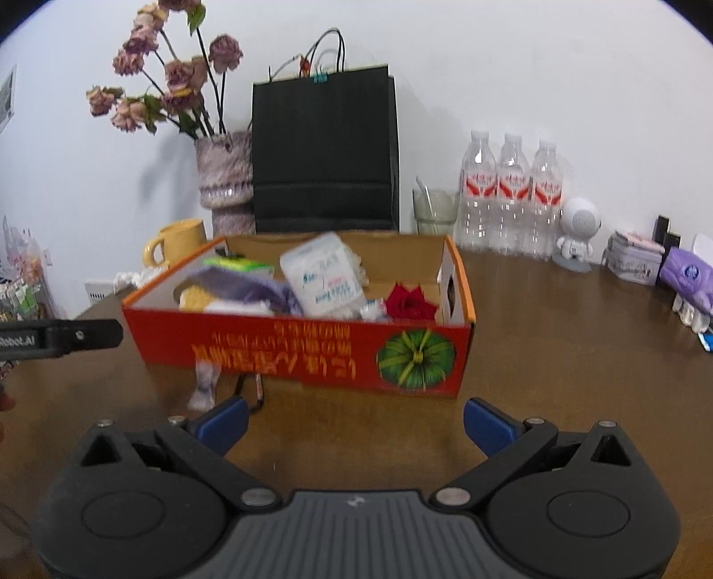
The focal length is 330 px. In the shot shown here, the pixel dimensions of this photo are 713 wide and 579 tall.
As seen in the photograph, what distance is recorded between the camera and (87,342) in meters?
0.15

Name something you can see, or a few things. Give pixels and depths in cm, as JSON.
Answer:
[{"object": "green pumpkin graphic", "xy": [417, 359], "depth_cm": 24.2}]

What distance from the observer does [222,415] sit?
0.11 m

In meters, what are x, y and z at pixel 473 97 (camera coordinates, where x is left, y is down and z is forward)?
(-0.209, -0.406, 0.474)

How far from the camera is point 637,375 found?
0.840ft

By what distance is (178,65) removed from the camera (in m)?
0.36

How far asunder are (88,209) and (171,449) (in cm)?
124.9

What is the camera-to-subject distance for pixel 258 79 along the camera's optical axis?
538 millimetres

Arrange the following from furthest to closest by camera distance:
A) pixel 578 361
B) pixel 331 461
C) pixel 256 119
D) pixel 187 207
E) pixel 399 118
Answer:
pixel 187 207, pixel 399 118, pixel 256 119, pixel 578 361, pixel 331 461

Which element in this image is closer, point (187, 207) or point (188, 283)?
point (188, 283)

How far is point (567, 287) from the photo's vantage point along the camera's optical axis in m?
0.44

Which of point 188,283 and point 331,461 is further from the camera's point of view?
point 188,283

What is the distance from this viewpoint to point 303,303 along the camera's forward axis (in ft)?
1.06

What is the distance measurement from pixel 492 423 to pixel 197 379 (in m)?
0.27

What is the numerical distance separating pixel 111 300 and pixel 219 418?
1.720 feet

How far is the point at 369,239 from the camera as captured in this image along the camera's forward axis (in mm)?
429

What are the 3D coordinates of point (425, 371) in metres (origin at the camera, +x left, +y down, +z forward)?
(-0.052, 0.038, 0.247)

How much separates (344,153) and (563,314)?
406mm
